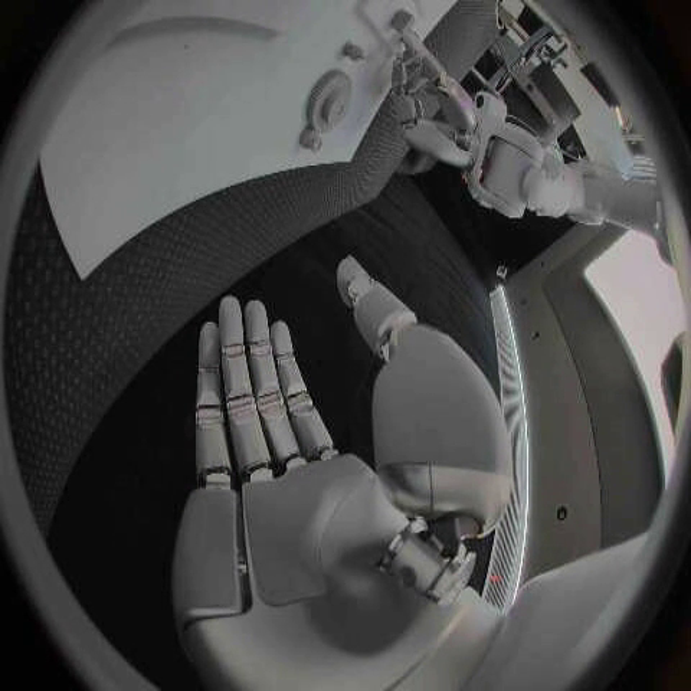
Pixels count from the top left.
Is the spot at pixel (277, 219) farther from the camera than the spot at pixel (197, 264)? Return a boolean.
true
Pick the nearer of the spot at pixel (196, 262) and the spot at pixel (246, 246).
spot at pixel (196, 262)
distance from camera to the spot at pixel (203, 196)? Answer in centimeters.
12.4
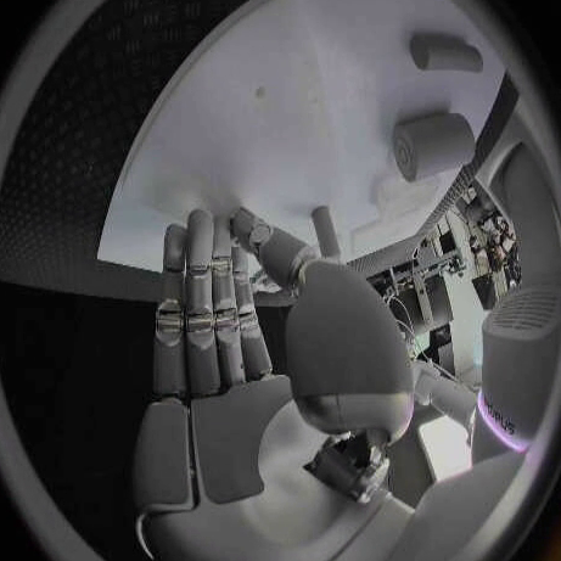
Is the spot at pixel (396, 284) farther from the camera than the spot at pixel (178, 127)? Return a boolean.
true
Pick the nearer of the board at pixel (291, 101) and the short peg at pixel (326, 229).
board
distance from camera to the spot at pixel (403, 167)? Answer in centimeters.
8.8
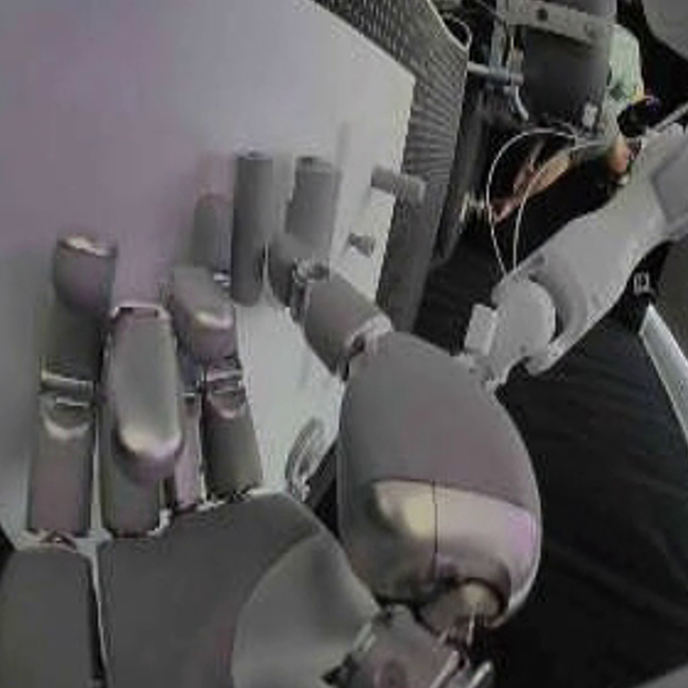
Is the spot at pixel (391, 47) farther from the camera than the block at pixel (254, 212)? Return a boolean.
true
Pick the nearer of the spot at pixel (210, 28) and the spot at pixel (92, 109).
spot at pixel (92, 109)
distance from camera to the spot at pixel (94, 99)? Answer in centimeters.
6.7
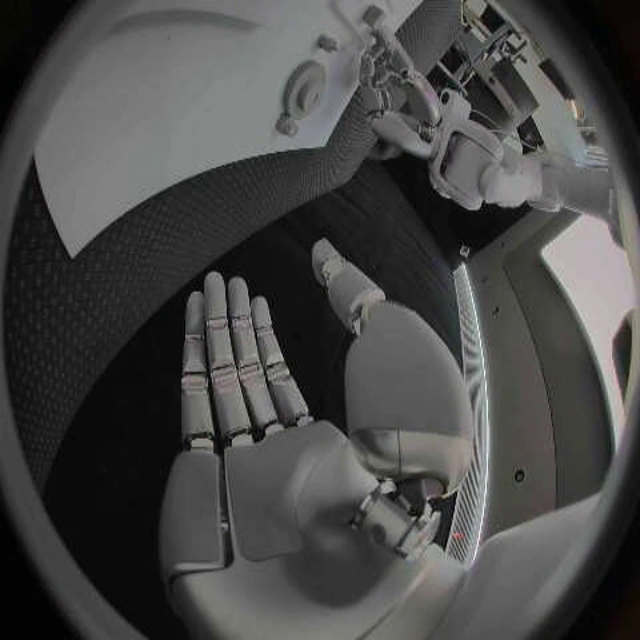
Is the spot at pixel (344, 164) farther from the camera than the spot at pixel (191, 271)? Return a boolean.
true
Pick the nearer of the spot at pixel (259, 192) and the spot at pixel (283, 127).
spot at pixel (283, 127)
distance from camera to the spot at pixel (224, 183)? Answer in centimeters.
17.2
